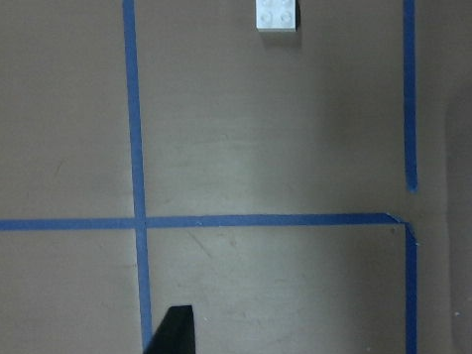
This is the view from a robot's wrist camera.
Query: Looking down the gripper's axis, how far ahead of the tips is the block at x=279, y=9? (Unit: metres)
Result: about 0.23 m
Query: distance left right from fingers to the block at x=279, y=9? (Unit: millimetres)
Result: 32 mm left
